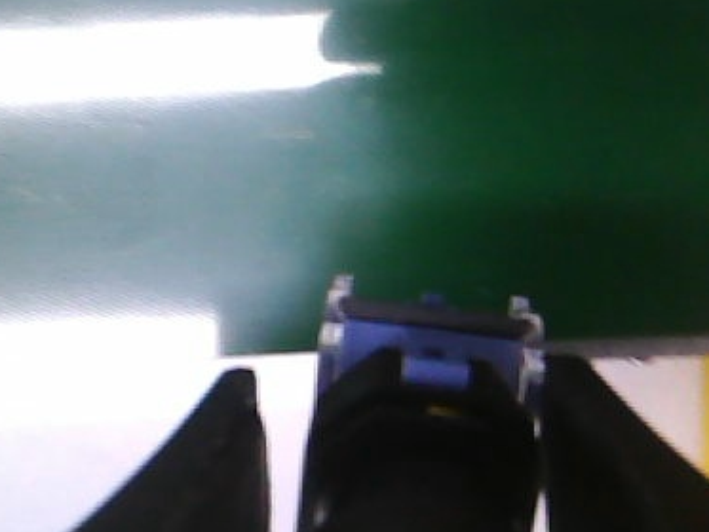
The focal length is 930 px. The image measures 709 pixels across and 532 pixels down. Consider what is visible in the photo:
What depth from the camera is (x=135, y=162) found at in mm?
208

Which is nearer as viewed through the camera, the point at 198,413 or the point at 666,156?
the point at 198,413

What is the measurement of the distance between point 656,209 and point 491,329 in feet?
0.292

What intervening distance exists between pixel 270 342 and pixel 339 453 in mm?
106

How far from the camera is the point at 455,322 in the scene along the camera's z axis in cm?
13.0

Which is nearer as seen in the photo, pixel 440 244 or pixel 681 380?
pixel 440 244

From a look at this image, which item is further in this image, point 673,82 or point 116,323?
point 116,323

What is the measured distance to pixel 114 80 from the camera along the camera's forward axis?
0.204m

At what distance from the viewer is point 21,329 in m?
0.219

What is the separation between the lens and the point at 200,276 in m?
0.213

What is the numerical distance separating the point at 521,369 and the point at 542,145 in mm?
87

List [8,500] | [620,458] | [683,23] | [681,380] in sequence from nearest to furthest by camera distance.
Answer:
[620,458]
[683,23]
[681,380]
[8,500]

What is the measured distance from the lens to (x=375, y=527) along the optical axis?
0.314 feet

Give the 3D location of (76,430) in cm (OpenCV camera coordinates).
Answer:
(-8.6, 5.1, 30.3)

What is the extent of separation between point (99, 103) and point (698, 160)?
0.429ft

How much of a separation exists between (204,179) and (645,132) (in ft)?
0.318

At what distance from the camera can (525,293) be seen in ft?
0.684

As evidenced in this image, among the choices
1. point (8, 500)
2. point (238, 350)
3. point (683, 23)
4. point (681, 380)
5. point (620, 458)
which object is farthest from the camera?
point (8, 500)

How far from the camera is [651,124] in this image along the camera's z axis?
0.198m

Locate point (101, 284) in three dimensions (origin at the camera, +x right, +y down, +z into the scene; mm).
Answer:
(-57, 4, 215)

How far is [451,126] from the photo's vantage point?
20.1cm

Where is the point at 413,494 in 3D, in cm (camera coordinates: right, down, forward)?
(0.6, 2.4, 10.2)

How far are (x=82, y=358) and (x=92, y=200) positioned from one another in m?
0.037
